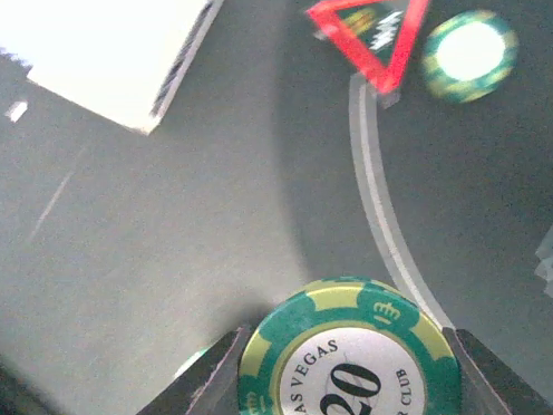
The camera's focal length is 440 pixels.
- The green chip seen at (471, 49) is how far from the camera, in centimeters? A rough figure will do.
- 22 cm.
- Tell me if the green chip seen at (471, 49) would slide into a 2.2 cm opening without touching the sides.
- No.
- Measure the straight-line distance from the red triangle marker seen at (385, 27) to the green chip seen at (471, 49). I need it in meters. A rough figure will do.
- 0.04 m.
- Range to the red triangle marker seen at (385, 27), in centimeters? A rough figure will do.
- 22 cm.
